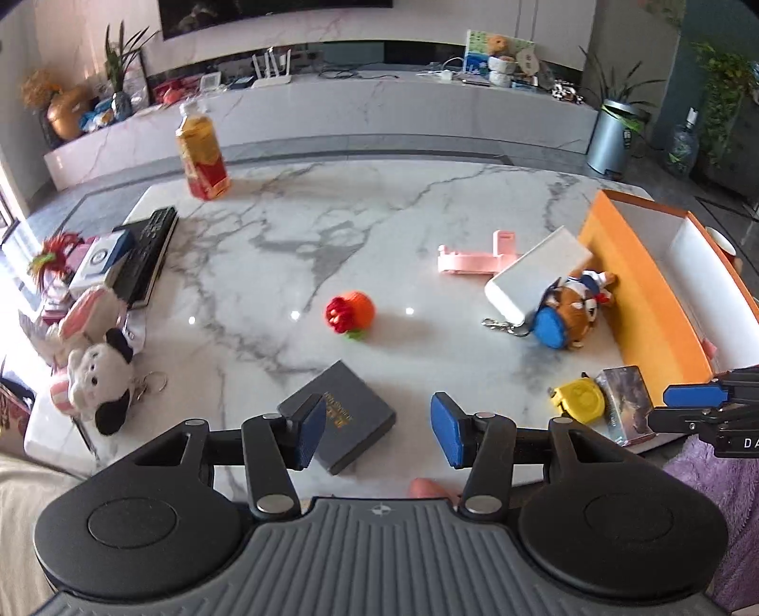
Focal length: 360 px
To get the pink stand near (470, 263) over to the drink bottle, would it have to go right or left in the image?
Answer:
left
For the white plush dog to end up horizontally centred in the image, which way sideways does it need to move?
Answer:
right
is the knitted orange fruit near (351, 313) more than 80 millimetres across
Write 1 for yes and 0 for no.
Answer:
0
